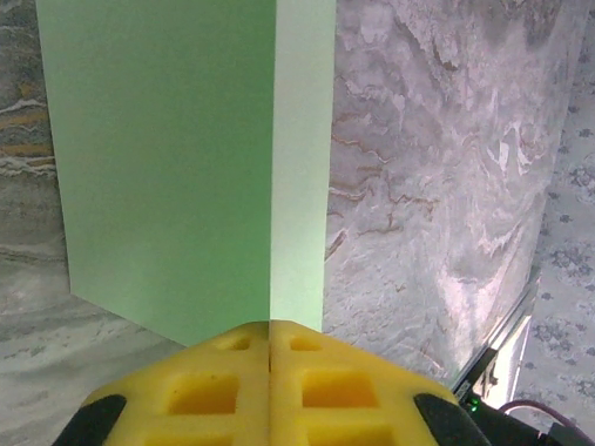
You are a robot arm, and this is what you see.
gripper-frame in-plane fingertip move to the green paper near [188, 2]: Left 1.3 centimetres and up 6.5 centimetres.
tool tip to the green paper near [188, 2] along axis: 0.7 centimetres.
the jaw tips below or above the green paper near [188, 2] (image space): Below.
